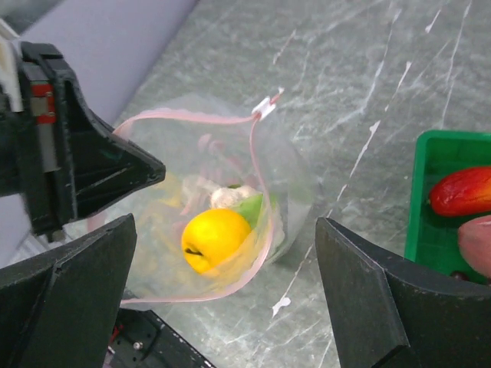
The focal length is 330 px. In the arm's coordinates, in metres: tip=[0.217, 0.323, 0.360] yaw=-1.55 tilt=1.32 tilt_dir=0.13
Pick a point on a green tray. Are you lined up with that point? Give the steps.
Green tray: pixel (450, 151)
Going straight down, the gripper lands at: (339, 297)
Error right in the picture ≈ 0.164 m
Error up in the picture ≈ 0.167 m
Picture right, in the arm's axes = (cos(yaw), sin(yaw)) = (cos(-1.55), sin(-1.55)) = (0.021, -1.000)
Picture up, in the arm's axes = (-sin(yaw), cos(yaw)) = (1.000, 0.021)
Move = error right * picture right + error up * picture up = 0.164 * (0.021, -1.000) + 0.167 * (1.000, 0.021) = (0.170, -0.160) m
New position = tip + move = (0.217, 0.323) + (0.170, -0.160) = (0.387, 0.163) m
Length of the move = sqrt(0.170^2 + (-0.160)^2) = 0.233 m
Lined up (within 0.02 m)? 0.233 >= 0.02, so no
